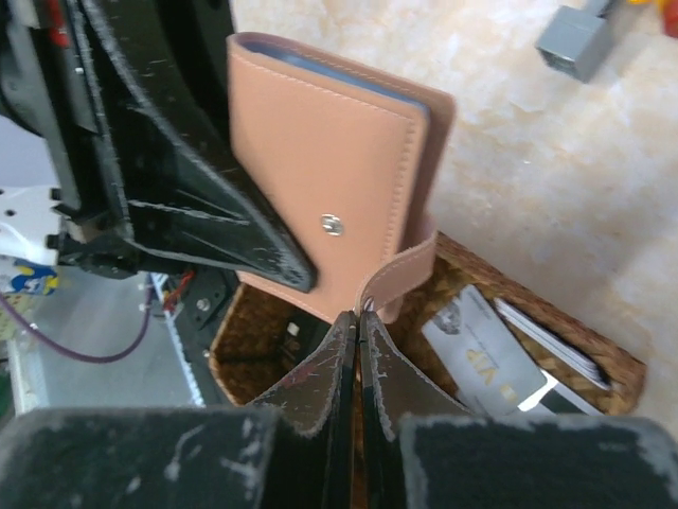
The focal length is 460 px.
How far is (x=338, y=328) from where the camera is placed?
0.124m

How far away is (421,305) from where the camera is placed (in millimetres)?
347

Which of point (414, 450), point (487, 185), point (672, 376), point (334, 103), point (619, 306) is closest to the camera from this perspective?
point (414, 450)

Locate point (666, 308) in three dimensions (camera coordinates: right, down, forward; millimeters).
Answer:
(188, 31, 248)

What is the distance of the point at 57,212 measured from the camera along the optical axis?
189mm

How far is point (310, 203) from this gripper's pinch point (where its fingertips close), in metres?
0.046

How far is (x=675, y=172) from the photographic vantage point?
0.255 m

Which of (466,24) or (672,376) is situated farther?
(466,24)

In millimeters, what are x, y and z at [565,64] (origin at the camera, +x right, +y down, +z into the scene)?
(149, -126, 291)

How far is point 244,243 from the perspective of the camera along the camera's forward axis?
188 mm

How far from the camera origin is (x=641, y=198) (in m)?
0.264

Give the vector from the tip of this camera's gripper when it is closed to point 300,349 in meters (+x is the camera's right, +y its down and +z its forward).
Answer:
(-0.041, 0.064, 0.269)

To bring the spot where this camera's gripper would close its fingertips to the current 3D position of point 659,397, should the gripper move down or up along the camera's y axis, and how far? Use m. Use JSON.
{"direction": "down", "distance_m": 0.059}

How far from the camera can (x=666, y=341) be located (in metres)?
0.246

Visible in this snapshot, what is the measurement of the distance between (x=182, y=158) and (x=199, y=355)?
1.277 feet

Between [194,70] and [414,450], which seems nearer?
[414,450]

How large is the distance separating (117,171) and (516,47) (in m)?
0.292

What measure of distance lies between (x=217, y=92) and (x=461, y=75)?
0.794 feet

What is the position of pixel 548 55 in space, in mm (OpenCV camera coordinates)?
(137, -130, 290)

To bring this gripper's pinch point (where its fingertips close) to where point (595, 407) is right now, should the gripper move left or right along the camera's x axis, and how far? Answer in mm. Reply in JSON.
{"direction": "right", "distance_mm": 148}

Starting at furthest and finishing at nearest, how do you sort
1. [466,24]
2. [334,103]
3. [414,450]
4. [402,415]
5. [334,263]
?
[466,24], [334,263], [334,103], [402,415], [414,450]

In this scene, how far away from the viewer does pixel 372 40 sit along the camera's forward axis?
16.85 inches

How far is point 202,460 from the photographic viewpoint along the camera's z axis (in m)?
0.032

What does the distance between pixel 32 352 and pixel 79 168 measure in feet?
2.729

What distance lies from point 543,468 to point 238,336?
15.14 inches

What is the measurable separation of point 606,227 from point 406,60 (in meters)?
0.224

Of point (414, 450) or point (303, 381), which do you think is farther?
point (303, 381)
